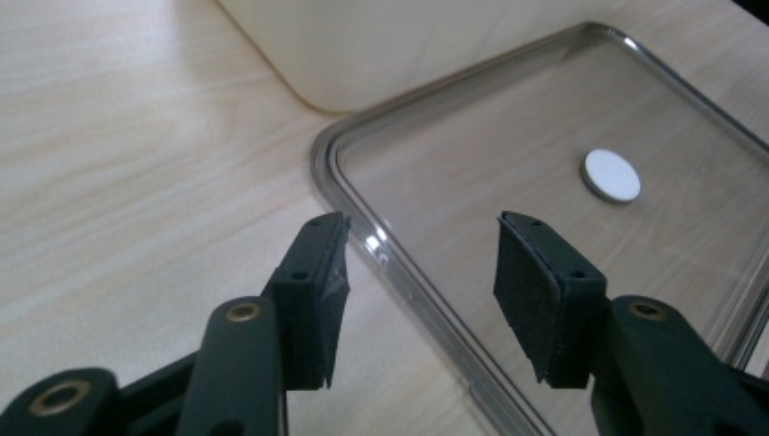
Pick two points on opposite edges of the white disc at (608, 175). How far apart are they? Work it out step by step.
Physical size ~ 3.7 cm
Edges: (586, 153), (632, 199)
Apparent size = sqrt((632 - 586)**2 + (199 - 153)**2) = 65 px
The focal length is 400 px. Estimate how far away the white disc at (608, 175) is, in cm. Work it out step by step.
Distance = focal length * physical size / apparent size = 400 * 3.7 / 65 = 22.8 cm
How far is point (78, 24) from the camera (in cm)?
19.3
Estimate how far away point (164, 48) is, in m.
0.20
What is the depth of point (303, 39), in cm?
16.7
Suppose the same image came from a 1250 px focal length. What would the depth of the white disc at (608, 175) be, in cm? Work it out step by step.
Distance = focal length * physical size / apparent size = 1250 * 3.7 / 65 = 71.2 cm
